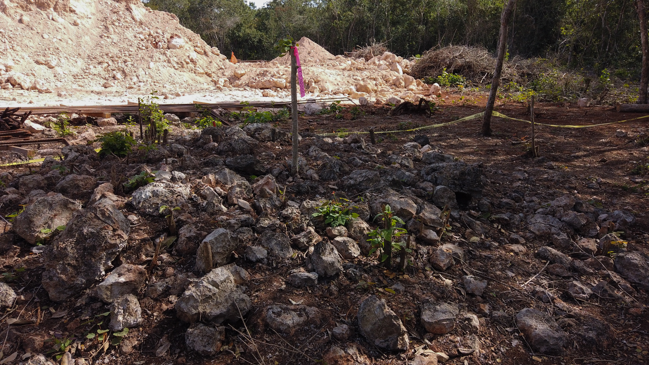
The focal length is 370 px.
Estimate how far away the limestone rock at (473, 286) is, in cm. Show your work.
Edges: (463, 283), (487, 283)
Physical size ≈ 17.1 cm
Apparent size = 487 − 463 = 24 px
Depth = focal length × physical size / apparent size = 370 × 17.1 / 24 = 263.6 cm
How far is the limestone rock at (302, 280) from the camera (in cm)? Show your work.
Edges: (287, 281), (317, 278)
Physical size ≈ 21.2 cm
Apparent size = √((317 − 287)² + (281 − 278)²) = 30 px
Depth = focal length × physical size / apparent size = 370 × 21.2 / 30 = 261.5 cm
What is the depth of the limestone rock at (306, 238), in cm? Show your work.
Edges: (296, 245), (316, 232)
Physical size ≈ 19.1 cm
Apparent size = √((316 − 296)² + (245 − 232)²) = 24 px
Depth = focal length × physical size / apparent size = 370 × 19.1 / 24 = 294.5 cm
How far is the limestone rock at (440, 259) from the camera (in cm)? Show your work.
Edges: (431, 265), (451, 253)
Physical size ≈ 17.6 cm
Apparent size = √((451 − 431)² + (265 − 253)²) = 23 px
Depth = focal length × physical size / apparent size = 370 × 17.6 / 23 = 283.1 cm
